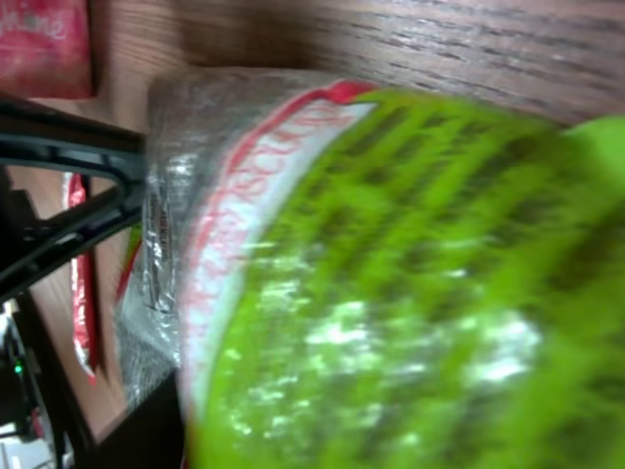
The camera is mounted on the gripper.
Operator: How big is the depth gap between the surface at [227, 87] and the blurred bag near [404, 262]? In cm, please. No need to be exact.
Robot: 4
Operator: Give me the depth of the surface at [366, 82]. In cm, please. No need to be exact.
Robot: 8
Operator: Let me know the depth of the surface at [457, 396]. In cm, please. No need to be exact.
Robot: 5
Operator: Range to the surface at [186, 115]? In cm, please. No need to be exact.
Robot: 10
